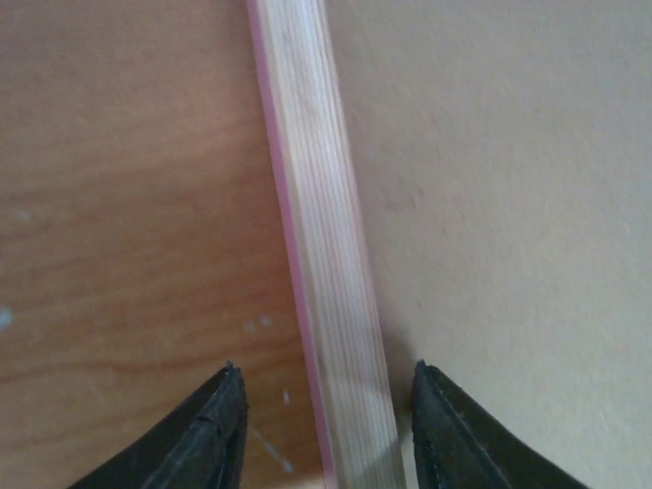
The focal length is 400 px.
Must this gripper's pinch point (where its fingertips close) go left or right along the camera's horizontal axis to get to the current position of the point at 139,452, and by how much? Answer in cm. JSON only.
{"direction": "left", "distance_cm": 2.8}

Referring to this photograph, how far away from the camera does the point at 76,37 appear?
9.5cm

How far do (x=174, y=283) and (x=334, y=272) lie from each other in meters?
0.039

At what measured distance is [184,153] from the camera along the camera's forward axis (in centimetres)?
9.8

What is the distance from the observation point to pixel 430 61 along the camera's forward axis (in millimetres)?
111

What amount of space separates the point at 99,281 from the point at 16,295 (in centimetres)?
1.7

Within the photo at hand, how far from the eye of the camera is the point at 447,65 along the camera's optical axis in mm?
112

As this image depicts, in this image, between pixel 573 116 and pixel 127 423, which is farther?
pixel 573 116

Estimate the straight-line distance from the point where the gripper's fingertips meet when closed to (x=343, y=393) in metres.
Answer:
0.006

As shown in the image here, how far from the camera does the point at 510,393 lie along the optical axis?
111 millimetres

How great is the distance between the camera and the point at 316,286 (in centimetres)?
9.0

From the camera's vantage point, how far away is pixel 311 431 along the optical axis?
10.1 centimetres

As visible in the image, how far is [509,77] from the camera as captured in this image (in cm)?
11.7

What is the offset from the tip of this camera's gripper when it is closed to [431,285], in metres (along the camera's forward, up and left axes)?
(0.010, 0.024, -0.027)

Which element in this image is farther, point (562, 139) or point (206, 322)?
point (562, 139)

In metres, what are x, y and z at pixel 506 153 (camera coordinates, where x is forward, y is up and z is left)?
(0.111, 0.026, -0.052)

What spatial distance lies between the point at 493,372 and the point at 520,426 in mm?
18

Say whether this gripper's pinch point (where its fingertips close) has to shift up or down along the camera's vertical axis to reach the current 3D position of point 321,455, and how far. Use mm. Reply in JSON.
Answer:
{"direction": "down", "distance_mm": 18}

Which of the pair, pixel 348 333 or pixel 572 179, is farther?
pixel 572 179

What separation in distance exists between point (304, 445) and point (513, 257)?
0.075m

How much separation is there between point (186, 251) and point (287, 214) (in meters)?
0.026

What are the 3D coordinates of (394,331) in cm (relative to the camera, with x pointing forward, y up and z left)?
(10.4, -2.2, -1.9)

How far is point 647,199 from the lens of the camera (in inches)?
4.86

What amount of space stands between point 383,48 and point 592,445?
0.129 m

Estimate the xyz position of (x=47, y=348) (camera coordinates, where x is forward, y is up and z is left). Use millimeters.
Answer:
(89, -23, 62)
